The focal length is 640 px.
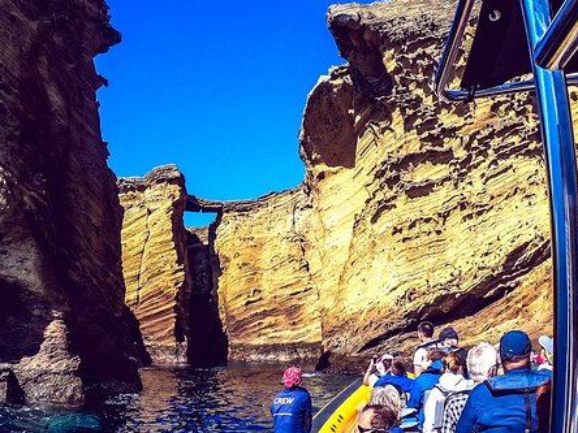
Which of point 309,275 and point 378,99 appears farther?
point 309,275

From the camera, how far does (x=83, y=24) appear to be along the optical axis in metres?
18.4

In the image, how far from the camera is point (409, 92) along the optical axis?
22.9 metres

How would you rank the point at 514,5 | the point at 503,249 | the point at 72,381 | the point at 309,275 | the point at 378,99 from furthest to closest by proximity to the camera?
the point at 309,275 → the point at 378,99 → the point at 503,249 → the point at 72,381 → the point at 514,5

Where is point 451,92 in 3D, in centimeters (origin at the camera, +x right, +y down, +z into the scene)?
(78, -60, 320)

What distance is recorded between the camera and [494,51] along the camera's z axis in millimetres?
3234

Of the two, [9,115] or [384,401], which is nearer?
[384,401]

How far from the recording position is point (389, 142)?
23.6 meters

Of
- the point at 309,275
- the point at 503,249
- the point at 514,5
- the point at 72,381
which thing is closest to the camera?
the point at 514,5

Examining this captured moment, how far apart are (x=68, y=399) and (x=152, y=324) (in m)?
24.9

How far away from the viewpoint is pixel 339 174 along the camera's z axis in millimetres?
28247

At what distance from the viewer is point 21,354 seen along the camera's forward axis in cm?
1205

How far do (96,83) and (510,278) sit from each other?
1393 centimetres

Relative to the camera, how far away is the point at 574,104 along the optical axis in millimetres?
19533

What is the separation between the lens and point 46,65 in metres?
15.4

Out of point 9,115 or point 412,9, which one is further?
point 412,9

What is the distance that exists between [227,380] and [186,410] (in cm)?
881

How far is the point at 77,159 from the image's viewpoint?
1646cm

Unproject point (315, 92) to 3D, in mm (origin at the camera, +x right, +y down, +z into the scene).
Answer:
(1118, -5288, 27552)

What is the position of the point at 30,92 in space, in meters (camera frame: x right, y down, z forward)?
(-6.10, -2.92, 14.63)

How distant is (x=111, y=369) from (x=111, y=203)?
16.9 feet

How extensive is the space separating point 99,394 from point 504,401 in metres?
12.0

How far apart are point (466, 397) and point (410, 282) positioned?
1806 centimetres
